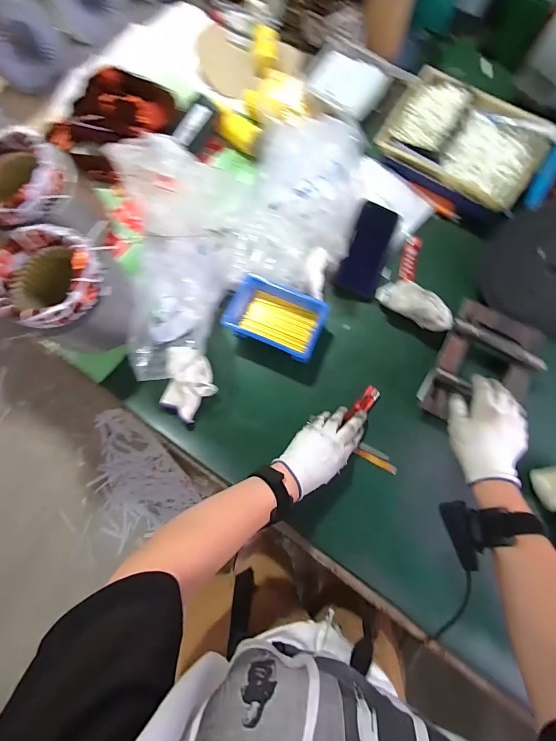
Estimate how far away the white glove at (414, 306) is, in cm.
57.8
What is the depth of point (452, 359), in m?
0.539
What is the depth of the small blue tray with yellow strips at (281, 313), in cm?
58.2
